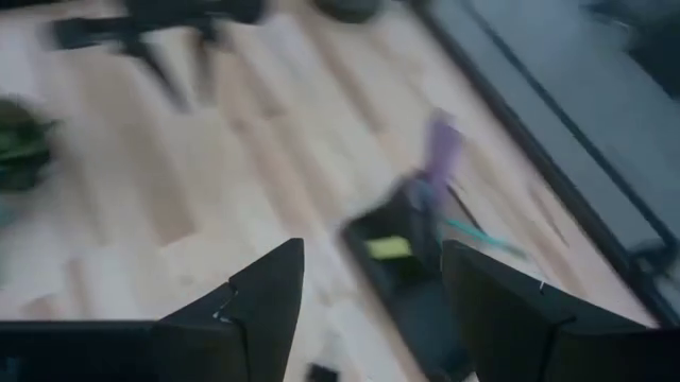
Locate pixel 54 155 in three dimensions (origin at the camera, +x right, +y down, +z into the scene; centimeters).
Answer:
(-33.6, -4.4, 40.0)

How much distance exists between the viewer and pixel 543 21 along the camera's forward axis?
7.442ft

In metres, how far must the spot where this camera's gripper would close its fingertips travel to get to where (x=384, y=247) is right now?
0.311

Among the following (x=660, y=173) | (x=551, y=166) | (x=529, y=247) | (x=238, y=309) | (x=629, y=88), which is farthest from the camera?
(x=629, y=88)

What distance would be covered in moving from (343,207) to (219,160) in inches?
6.73

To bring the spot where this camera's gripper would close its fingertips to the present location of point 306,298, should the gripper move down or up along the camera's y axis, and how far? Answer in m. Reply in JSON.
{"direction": "down", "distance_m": 0.103}

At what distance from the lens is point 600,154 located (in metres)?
1.854

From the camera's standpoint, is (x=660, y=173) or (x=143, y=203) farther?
(x=660, y=173)

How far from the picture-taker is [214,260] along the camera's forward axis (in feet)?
1.283

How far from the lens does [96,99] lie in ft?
1.443

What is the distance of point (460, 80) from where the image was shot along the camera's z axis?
59.8cm

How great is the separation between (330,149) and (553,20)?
2560mm

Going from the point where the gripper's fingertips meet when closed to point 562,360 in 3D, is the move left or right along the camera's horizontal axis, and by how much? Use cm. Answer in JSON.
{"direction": "right", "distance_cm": 2.6}

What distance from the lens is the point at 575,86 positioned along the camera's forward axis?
80.97 inches

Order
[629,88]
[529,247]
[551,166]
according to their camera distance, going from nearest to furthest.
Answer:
[529,247]
[551,166]
[629,88]

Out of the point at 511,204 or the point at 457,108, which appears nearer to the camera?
the point at 511,204

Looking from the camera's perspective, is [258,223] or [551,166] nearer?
[258,223]

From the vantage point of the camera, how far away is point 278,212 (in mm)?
430

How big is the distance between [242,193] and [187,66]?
21.5cm

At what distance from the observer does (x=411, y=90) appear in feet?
1.847

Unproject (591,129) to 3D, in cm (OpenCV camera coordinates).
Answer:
(140.2, -35.3, 192.0)

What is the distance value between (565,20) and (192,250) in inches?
112.58

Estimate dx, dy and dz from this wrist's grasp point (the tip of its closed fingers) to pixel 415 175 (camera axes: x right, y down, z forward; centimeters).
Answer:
(7.1, -3.7, 26.9)

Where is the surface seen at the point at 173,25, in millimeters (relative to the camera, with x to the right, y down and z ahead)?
(-154, -153, 313)

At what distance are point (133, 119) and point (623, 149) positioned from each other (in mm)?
2359

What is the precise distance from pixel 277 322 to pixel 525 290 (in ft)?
0.176

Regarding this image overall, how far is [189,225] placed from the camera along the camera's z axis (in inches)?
15.79
